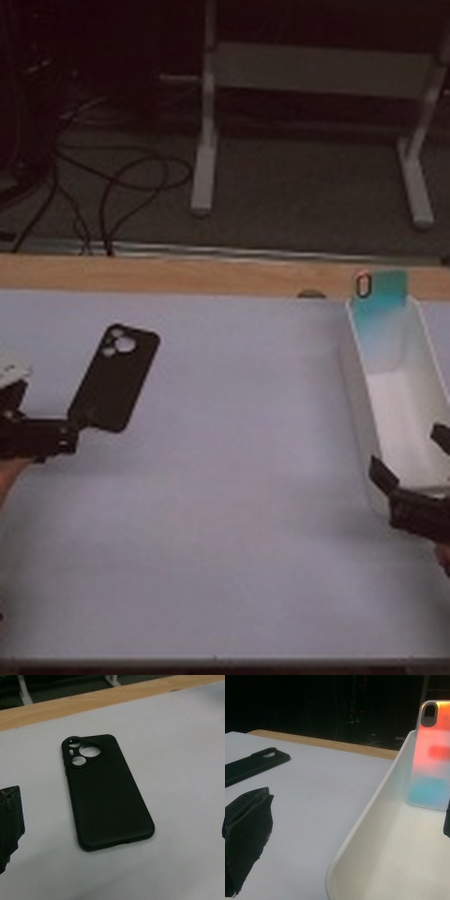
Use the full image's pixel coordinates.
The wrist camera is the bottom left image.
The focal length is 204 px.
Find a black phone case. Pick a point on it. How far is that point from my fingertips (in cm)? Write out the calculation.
Where the fingertips would meet: at (121, 801), depth ≈ 11.4 cm
Black phone case: at (107, 795), depth ≈ 22.5 cm
Forward = object depth − fingertip depth = 22.5 − 11.4 = 11.1 cm
Right of the fingertips ≈ -0.6 cm
Down from the fingertips ≈ 0.1 cm
Straight-line distance = √(forward² + right² + down²) = √(11.1² + (-0.6)² + 0.1²) = 11.1 cm
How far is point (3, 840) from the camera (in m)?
0.074
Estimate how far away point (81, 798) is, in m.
0.221
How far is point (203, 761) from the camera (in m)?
0.281
